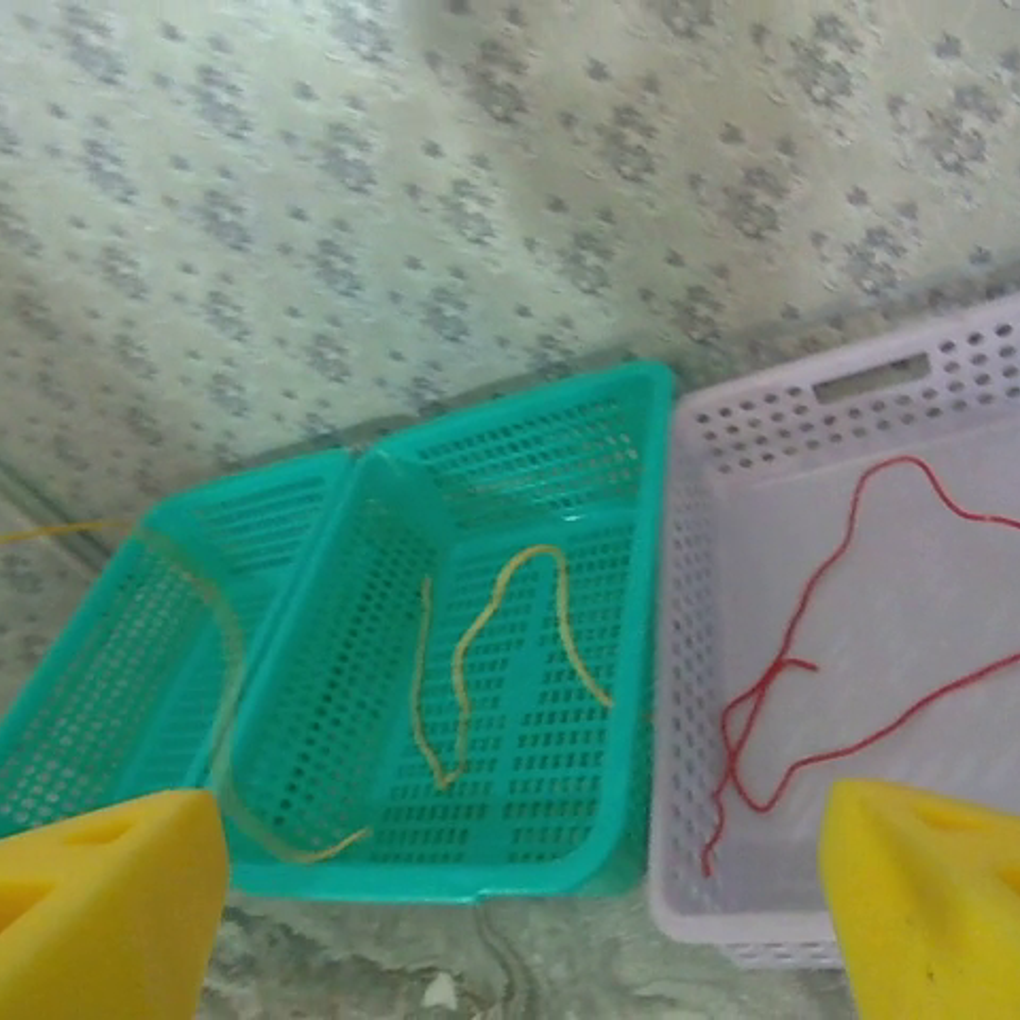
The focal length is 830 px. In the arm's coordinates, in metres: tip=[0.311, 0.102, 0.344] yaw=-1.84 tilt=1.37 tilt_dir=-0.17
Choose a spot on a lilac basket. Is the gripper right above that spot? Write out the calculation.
Lilac basket: pixel (702, 704)
Where the gripper would land: below the image
Offset right in the image ≈ -0.035 m
Offset up in the image ≈ 0.228 m
Image right, in the arm's axes = (cos(yaw), sin(yaw)) = (cos(-1.84), sin(-1.84)) = (-0.266, -0.964)
Image up, in the arm's axes = (-sin(yaw), cos(yaw)) = (0.964, -0.266)
Move = offset right × image right + offset up × image up = -0.035 × (-0.266, -0.964) + 0.228 × (0.964, -0.266) = (0.229, -0.027) m
Target = tip + move = (0.311, 0.102) + (0.229, -0.027) = (0.540, 0.075) m
Distance to move = √(0.229² + (-0.027)²) = 0.231 m
Lined up (within 0.02 m)? 0.231 ≥ 0.02, so no
